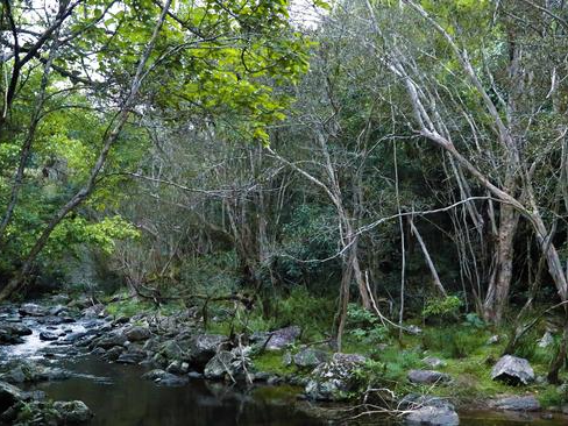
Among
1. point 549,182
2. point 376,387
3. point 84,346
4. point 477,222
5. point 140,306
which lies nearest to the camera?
point 376,387

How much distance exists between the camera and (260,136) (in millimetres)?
5814

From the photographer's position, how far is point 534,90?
36.7 ft

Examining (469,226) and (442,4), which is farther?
(469,226)

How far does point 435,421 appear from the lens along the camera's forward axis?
9.24 metres

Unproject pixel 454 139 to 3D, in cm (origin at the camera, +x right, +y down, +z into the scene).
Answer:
(483, -209, 1621)

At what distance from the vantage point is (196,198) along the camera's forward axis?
19377mm

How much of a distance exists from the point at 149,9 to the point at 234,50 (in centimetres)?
85

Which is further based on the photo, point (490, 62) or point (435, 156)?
point (435, 156)

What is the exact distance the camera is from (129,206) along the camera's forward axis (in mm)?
22938

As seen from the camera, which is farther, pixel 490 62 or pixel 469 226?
pixel 469 226

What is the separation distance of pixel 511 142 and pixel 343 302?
189 inches

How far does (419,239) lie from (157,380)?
797 centimetres

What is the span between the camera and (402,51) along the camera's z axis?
13.4 meters

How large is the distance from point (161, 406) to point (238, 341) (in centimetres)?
353

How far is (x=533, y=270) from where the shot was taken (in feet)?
56.6

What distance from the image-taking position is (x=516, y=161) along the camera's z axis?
10.6 meters

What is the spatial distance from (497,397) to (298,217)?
9400mm

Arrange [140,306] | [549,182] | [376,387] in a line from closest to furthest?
1. [376,387]
2. [549,182]
3. [140,306]

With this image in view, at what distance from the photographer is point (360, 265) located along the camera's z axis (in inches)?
724

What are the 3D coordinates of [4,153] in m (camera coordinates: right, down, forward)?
(-4.96, -1.06, 10.06)

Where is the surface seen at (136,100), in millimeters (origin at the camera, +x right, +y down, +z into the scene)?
(-1316, -1004, 5088)

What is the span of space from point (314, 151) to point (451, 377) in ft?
24.3
